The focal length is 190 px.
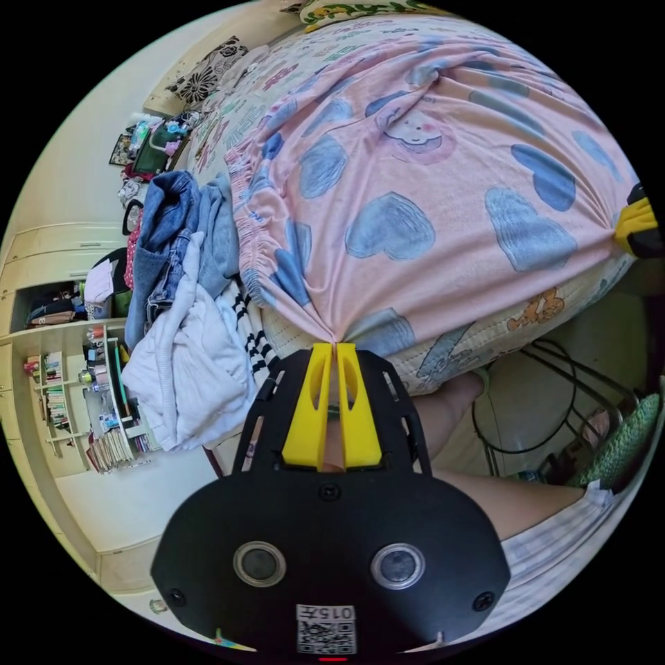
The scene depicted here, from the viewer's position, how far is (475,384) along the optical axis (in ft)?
1.20

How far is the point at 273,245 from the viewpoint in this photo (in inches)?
5.62

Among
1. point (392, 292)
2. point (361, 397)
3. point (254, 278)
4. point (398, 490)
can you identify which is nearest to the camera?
point (398, 490)

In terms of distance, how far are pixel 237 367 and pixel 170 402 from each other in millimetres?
85

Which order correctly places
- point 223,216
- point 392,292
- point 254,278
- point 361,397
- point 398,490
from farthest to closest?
point 223,216
point 254,278
point 392,292
point 361,397
point 398,490

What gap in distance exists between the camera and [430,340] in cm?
12.0

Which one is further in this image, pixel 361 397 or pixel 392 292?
pixel 392 292

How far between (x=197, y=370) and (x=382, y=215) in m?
0.18

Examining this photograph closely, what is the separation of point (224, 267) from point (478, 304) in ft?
0.74

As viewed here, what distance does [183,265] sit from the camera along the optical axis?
0.16 m

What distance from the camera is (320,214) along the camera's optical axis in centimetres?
12.9

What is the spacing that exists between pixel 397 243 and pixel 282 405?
4.29 inches

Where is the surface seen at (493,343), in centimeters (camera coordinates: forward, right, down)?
(11.7, 11.9, 0.3)

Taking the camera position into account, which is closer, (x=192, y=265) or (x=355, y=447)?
(x=355, y=447)

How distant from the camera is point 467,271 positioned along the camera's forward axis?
0.09 metres

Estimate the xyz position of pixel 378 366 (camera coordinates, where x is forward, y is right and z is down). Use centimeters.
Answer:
(9.9, 2.3, 1.4)

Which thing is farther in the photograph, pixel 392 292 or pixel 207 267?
pixel 207 267

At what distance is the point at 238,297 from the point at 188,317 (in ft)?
0.19

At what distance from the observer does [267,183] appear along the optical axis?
0.15 metres

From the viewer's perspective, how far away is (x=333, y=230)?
0.414 feet

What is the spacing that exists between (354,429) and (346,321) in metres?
0.07

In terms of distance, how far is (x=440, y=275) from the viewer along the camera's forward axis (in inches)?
3.77

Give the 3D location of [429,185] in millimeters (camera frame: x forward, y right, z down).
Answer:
(89, 58, -95)
